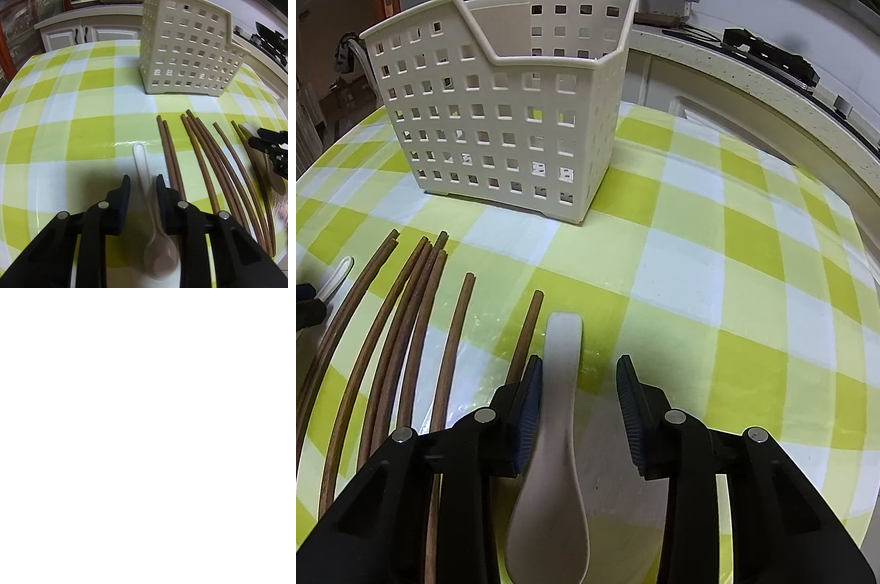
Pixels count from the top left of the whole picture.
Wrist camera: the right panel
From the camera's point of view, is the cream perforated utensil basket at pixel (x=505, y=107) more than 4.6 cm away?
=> Yes.
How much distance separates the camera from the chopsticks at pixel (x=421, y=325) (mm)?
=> About 134 mm.
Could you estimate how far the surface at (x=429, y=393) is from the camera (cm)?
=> About 11.9 cm.
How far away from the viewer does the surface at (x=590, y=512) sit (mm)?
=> About 98 mm.
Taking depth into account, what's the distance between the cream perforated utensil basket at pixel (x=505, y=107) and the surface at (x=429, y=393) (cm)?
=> About 15.1 cm.
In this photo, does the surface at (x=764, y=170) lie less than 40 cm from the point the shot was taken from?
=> Yes.
